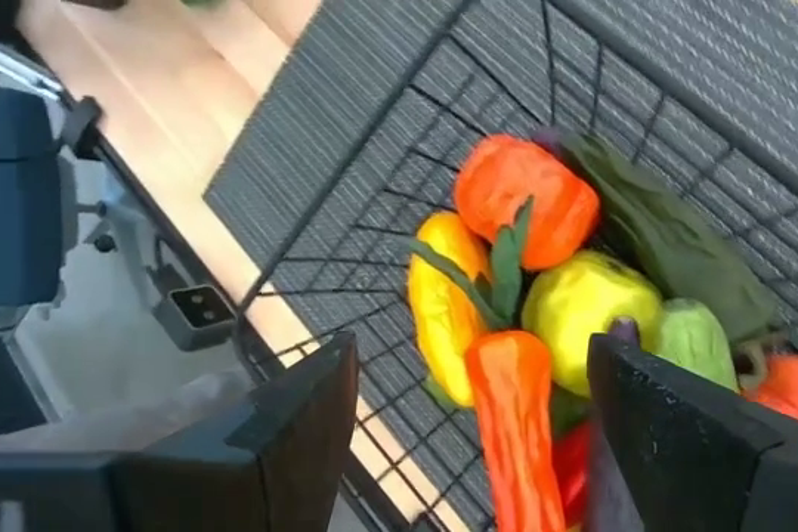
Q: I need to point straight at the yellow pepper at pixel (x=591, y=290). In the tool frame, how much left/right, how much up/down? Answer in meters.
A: Right by 0.065 m, down by 0.035 m
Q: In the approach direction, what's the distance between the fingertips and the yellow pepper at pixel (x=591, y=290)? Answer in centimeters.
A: 11.6 cm
